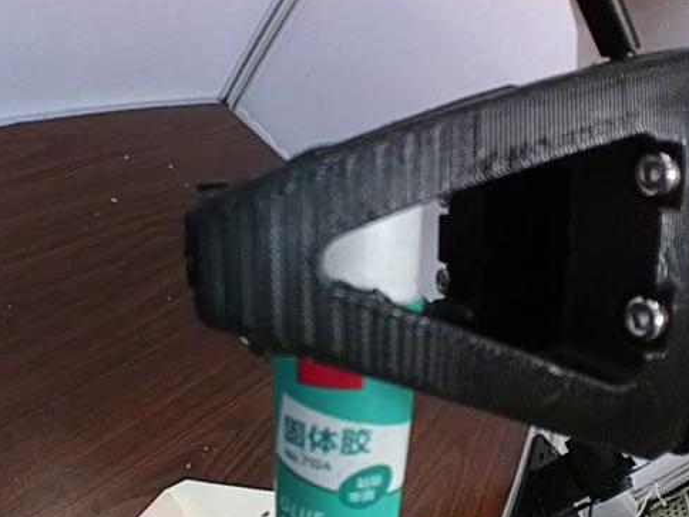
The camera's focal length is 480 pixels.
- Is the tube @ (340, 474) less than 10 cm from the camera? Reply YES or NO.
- YES
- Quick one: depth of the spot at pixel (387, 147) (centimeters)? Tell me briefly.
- About 5.7 cm.
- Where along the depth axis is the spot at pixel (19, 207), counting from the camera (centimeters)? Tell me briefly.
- 38.4 cm from the camera.
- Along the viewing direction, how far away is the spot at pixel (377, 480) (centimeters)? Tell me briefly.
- 7.0 cm, roughly.
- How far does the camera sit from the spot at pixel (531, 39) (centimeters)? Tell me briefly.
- The camera is 57.7 cm from the spot at pixel (531, 39).
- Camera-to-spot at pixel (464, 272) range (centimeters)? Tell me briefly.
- 9.9 cm from the camera.
